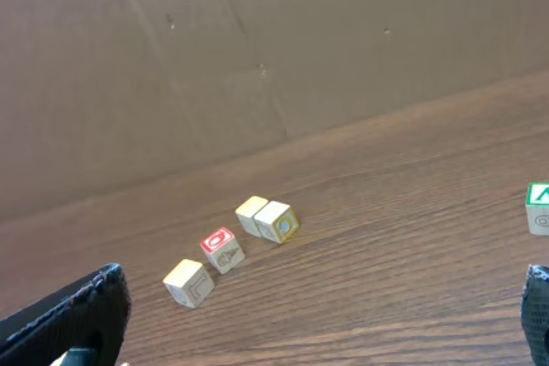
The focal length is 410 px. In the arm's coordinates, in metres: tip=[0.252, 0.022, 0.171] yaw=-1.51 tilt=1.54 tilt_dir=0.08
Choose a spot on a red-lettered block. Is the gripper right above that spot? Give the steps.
Red-lettered block: at (224, 253)
Going straight down, the gripper lands: below the picture
Offset right in the picture ≈ -0.167 m
Offset up in the picture ≈ 0.244 m
Picture right, in the arm's axes = (cos(yaw), sin(yaw)) = (cos(-1.51), sin(-1.51)) = (0.061, -0.998)
Picture up, in the arm's axes = (-sin(yaw), cos(yaw)) = (0.998, 0.061)
Move = offset right × picture right + offset up × picture up = -0.167 × (0.061, -0.998) + 0.244 × (0.998, 0.061) = (0.233, 0.182) m
Target = tip + move = (0.252, 0.022) + (0.233, 0.182) = (0.485, 0.204) m
Length of the move = √(0.233² + 0.182²) = 0.296 m
Lined up (within 0.02 m)? 0.296 ≥ 0.02, so no
